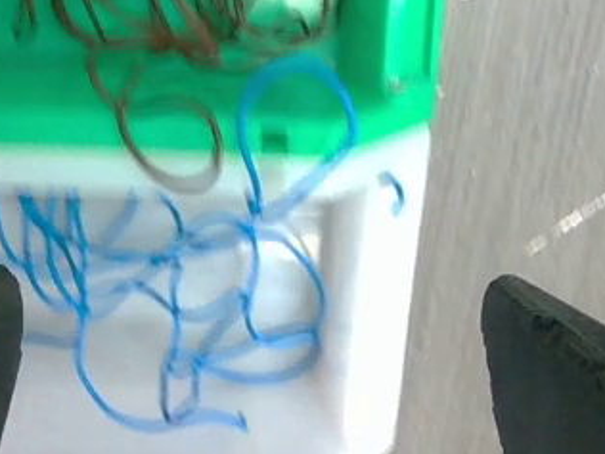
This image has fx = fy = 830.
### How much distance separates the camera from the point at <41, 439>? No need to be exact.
Its depth is about 273 millimetres.

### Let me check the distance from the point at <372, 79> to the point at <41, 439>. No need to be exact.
My estimate is 159 millimetres.

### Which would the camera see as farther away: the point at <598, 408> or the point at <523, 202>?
That's the point at <523, 202>.

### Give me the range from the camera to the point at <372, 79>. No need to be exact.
Approximately 252 millimetres.

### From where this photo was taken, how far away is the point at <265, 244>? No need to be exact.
I'd estimate 302 millimetres.

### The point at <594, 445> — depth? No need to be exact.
Somewhere near 101 millimetres.

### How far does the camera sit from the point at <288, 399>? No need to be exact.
Around 311 millimetres.

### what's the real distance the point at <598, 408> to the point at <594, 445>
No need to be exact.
Straight line: 5 millimetres.

